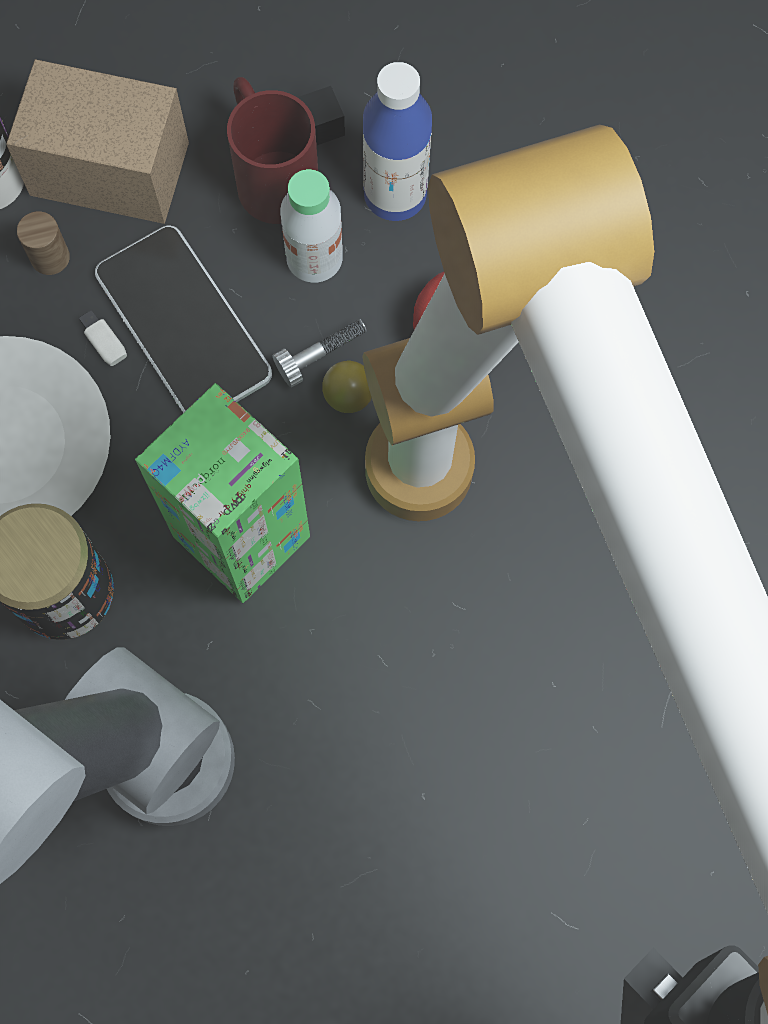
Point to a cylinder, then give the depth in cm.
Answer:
(43, 243), 111.0 cm

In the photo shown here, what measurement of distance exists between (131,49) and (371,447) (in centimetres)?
41.6

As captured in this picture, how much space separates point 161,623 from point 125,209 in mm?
336

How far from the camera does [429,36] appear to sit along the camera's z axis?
3.999 feet

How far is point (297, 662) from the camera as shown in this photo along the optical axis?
3.506ft

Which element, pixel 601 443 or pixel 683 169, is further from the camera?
pixel 683 169

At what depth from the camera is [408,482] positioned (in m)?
1.066

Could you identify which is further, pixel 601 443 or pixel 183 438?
pixel 183 438

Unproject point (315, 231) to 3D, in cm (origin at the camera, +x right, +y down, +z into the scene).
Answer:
(-5.1, -20.8, 107.7)

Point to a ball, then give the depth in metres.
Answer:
(346,387), 1.089 metres

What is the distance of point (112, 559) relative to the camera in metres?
1.090

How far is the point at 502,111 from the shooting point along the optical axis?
1.199m

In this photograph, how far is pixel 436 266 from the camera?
3.804ft

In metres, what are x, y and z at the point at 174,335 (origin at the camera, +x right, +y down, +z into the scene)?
(-0.163, -0.137, 1.132)

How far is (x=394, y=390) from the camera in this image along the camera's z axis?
0.902 metres

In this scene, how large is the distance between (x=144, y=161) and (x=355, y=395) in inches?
9.33

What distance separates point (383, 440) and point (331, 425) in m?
0.058

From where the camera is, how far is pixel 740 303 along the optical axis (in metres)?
1.152

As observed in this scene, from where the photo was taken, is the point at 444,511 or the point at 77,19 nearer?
the point at 444,511
